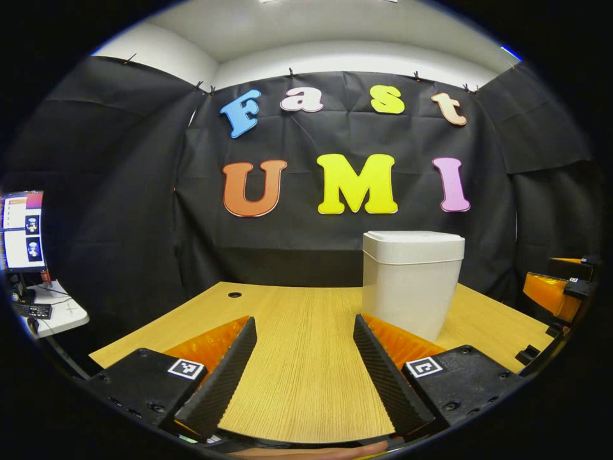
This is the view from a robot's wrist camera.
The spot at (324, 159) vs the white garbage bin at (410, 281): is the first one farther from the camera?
Yes
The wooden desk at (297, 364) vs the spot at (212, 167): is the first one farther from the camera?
No
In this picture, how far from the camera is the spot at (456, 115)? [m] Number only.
0.729
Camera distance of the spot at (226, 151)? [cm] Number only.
86.3
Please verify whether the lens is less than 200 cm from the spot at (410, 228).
Yes
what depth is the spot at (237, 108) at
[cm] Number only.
87.9
